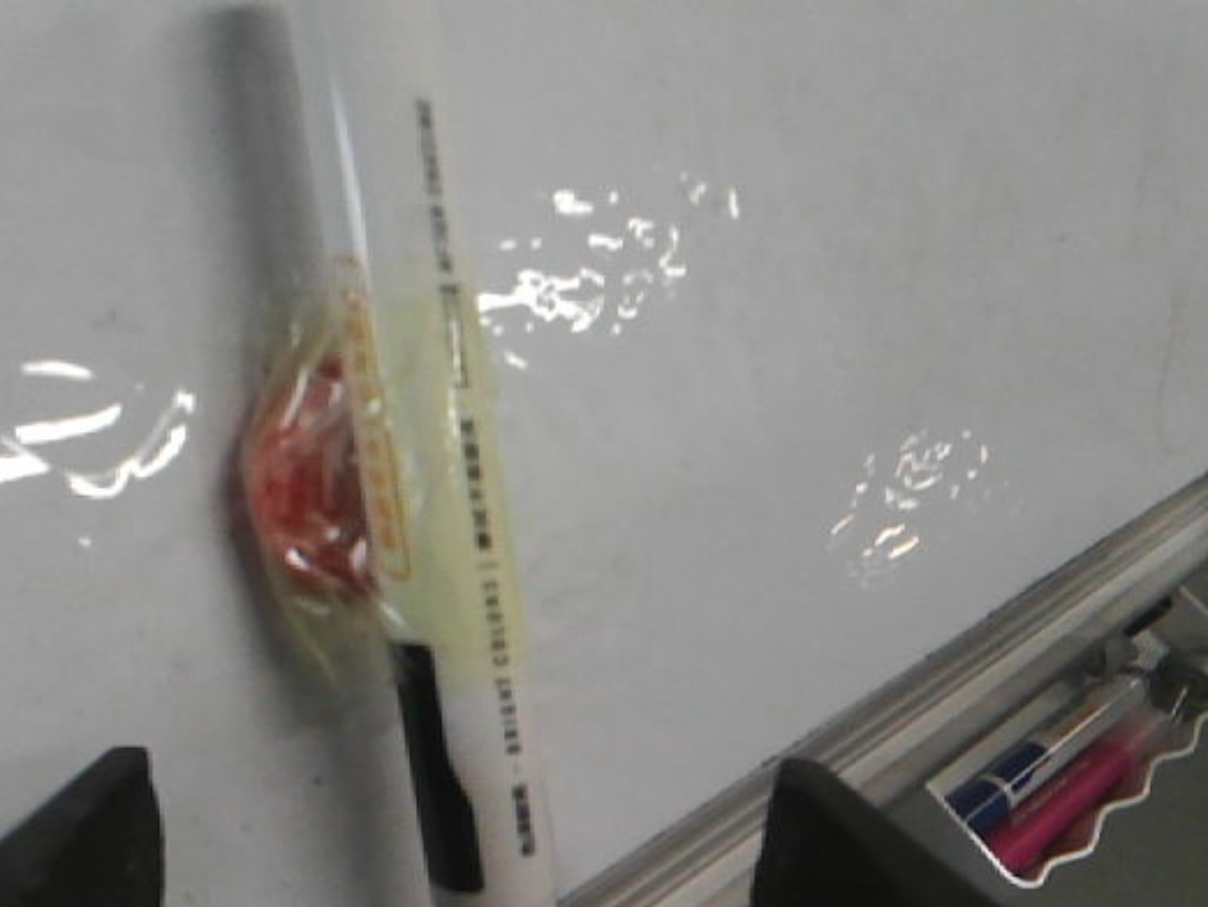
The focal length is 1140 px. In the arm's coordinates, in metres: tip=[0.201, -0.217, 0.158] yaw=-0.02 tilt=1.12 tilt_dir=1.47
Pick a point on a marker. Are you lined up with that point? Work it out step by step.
Marker: at (403, 313)
Going straight down, the gripper lands at: (432, 904)
Gap right in the image ≈ -0.014 m
Gap up in the image ≈ 0.045 m
Image right, in the arm's axes = (cos(yaw), sin(yaw)) = (cos(-0.02), sin(-0.02)) = (1.000, -0.020)
Image up, in the arm's axes = (-sin(yaw), cos(yaw)) = (0.020, 1.000)
Move = gap right · image right + gap up · image up = -0.014 · (1.000, -0.020) + 0.045 · (0.020, 1.000) = (-0.013, 0.045) m
Target = tip + move = (0.201, -0.217) + (-0.013, 0.045) = (0.188, -0.172) m
Length of the move = √((-0.013)² + 0.045²) = 0.047 m
Lined up (within 0.02 m)? 0.047 ≥ 0.02, so no
